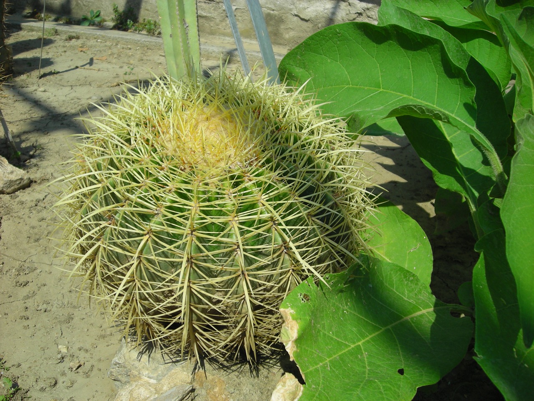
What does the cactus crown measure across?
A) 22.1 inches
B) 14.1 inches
B) 14.1 inches
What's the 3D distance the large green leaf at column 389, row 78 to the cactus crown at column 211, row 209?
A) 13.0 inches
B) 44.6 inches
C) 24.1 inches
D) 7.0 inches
A) 13.0 inches
